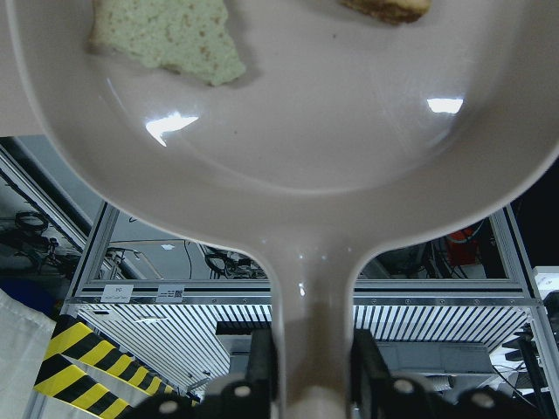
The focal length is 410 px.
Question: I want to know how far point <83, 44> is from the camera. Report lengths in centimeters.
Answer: 17.6 centimeters.

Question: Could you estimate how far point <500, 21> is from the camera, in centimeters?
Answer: 17.9 centimeters.

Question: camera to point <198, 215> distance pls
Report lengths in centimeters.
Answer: 16.0 centimeters.

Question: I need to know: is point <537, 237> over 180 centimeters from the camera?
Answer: No.

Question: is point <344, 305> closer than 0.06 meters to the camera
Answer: No.

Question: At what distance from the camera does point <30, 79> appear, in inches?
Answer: 5.6 inches.

